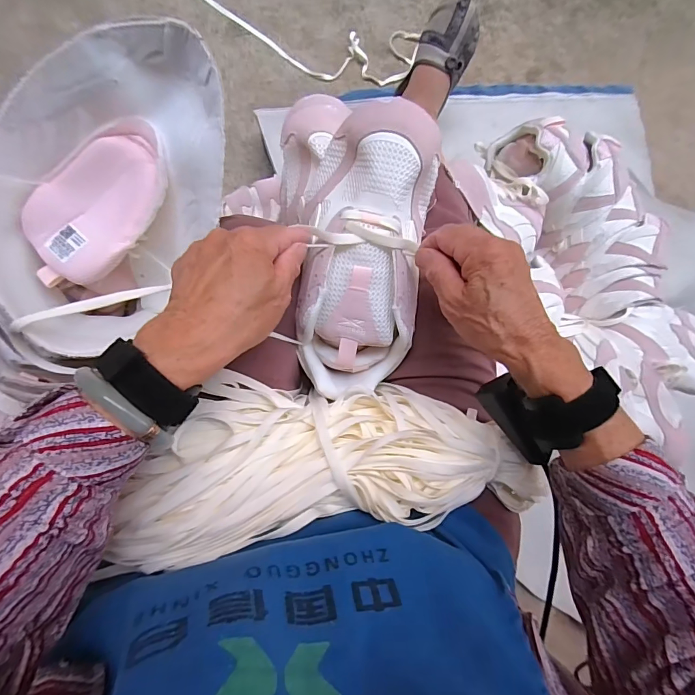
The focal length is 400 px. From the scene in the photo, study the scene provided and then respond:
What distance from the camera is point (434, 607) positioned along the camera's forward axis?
0.239m

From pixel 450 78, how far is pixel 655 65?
546 mm

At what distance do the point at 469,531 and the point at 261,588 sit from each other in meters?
0.193

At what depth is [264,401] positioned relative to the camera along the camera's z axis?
32.2cm

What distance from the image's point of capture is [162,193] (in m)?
0.298

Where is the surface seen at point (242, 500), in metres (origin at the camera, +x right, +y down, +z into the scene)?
(-0.077, 0.112, 0.292)

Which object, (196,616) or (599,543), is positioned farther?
(599,543)

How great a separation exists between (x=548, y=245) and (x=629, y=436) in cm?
50.9

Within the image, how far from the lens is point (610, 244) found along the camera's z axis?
61.3 centimetres

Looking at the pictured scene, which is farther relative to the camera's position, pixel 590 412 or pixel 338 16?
pixel 338 16

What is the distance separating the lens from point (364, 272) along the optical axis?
0.321m

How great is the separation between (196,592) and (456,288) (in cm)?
25.1

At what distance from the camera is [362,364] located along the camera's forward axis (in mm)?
378

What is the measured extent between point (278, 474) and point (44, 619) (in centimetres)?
15.3

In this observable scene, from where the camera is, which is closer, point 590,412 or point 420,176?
point 590,412

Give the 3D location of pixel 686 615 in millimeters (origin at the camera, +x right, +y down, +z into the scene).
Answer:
(184, 146, 216)

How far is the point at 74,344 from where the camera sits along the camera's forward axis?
0.304 m

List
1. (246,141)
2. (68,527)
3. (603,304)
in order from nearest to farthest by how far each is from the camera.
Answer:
(68,527) → (603,304) → (246,141)

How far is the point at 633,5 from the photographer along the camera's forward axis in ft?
2.727

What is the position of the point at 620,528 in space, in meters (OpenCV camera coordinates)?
(0.165, 0.109, 0.239)

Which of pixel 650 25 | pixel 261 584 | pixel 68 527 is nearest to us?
pixel 68 527

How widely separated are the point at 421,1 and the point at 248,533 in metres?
0.951

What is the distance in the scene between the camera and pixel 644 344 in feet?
1.967
